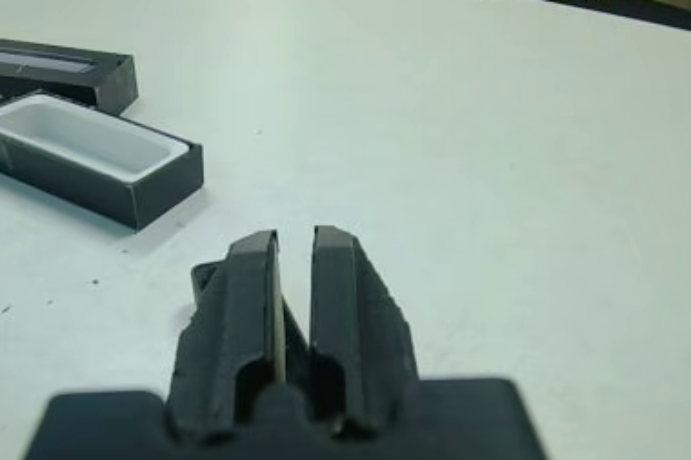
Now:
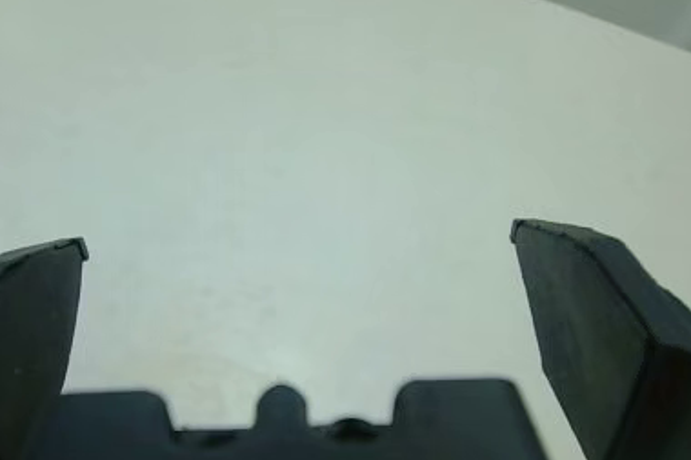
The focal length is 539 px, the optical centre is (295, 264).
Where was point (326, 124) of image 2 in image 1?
[615, 225]
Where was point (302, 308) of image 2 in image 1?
[606, 413]
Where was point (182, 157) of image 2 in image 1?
[477, 254]
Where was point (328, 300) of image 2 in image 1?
[632, 409]
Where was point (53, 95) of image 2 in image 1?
[368, 197]
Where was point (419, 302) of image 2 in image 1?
out of view
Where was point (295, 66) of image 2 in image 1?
[577, 165]
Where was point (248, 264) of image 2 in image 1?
[547, 362]
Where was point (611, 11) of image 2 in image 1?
out of view
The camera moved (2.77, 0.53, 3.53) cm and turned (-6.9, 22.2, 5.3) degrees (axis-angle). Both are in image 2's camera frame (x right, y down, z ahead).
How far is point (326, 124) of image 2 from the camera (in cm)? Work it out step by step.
Match in image 1: (615, 225)
Lens distortion: small
Corrected for the turn = (615, 225) rotated by (6.9, -22.2, -5.3) degrees = (372, 150)
Disparity in x = 372 - 326 = 46 px
Pixels from centre = 372 - 295 = 77 px
Depth = (focal length * move right - pixels from centre * move ahead) / disparity = (539 * 2.77 - 77 * 3.53) / 46 = (1493.03 - 271.81) / 46 = 1221.22 / 46 = 26.5 cm
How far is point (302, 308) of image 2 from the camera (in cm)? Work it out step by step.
Match in image 1: (606, 413)
Lens distortion: small
Corrected for the turn = (606, 413) rotated by (6.9, -22.2, -5.3) degrees = (373, 314)
Disparity in x = 373 - 302 = 71 px
Pixels from centre = 373 - 295 = 78 px
Depth = (focal length * move right - pixels from centre * move ahead) / disparity = (539 * 2.77 - 78 * 3.53) / 71 = (1493.03 - 275.34) / 71 = 1217.69 / 71 = 17.2 cm
